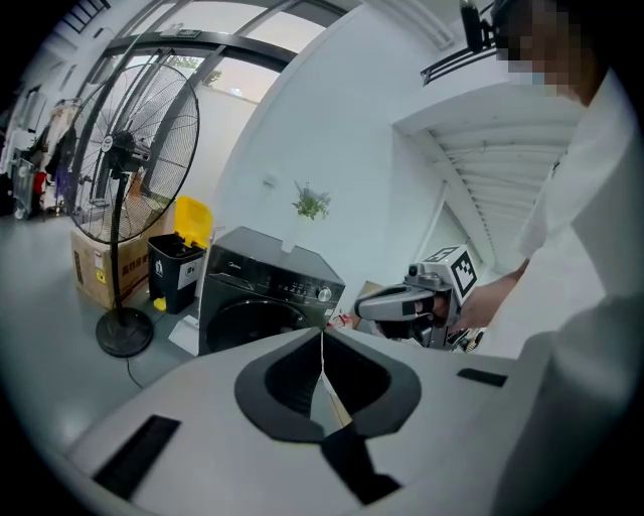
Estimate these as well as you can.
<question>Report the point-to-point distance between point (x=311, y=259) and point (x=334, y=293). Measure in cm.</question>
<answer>That's roughly 28.0 cm.</answer>
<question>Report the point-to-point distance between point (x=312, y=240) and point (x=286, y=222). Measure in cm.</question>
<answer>That's roughly 28.3 cm.</answer>
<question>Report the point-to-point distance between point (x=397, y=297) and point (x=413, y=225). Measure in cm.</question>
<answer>That's roughly 186.4 cm.</answer>
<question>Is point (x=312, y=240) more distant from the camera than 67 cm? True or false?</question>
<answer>true</answer>
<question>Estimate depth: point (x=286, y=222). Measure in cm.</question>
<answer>The camera is 124.2 cm from point (x=286, y=222).</answer>
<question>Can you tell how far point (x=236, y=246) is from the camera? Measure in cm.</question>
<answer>It's 56.4 cm away.</answer>
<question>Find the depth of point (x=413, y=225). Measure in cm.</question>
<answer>That's 168.6 cm.</answer>
